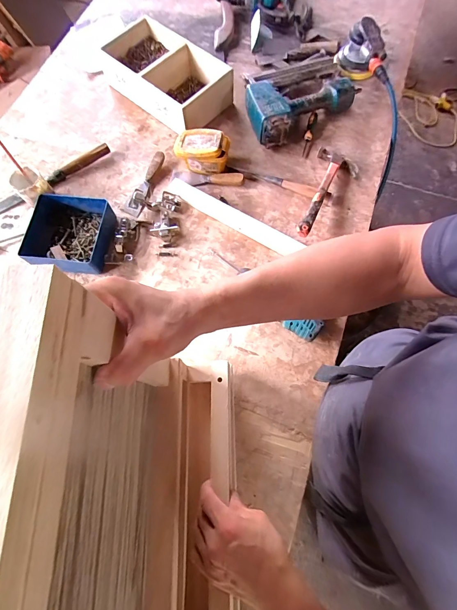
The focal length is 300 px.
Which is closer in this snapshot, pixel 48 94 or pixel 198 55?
pixel 198 55

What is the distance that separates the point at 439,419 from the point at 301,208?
528 millimetres

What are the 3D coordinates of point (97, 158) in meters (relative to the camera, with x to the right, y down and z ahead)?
(-0.314, -0.349, 0.727)

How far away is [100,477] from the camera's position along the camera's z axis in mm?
245

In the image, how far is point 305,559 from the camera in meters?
1.115

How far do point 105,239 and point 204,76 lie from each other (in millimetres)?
520

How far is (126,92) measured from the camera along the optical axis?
0.783m

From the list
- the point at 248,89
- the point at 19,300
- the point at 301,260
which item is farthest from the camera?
the point at 248,89

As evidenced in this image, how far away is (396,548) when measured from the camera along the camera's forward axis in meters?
0.270

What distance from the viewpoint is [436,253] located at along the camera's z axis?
0.280 meters

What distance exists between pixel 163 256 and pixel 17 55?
221.3cm

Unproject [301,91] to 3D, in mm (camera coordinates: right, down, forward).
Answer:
(192, -564, 805)

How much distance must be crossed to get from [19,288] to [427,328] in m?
0.431

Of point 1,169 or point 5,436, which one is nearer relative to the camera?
point 5,436

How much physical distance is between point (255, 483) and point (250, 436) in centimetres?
7.2

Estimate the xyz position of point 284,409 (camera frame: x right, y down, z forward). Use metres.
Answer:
(0.100, 0.186, 0.541)

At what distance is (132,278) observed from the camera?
0.634 meters

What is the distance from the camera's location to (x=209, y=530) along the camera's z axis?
1.173ft

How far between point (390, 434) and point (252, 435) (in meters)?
0.279

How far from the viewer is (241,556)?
333 mm

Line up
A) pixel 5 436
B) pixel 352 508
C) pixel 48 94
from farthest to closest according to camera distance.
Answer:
pixel 48 94 > pixel 352 508 > pixel 5 436

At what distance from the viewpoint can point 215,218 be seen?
672 millimetres
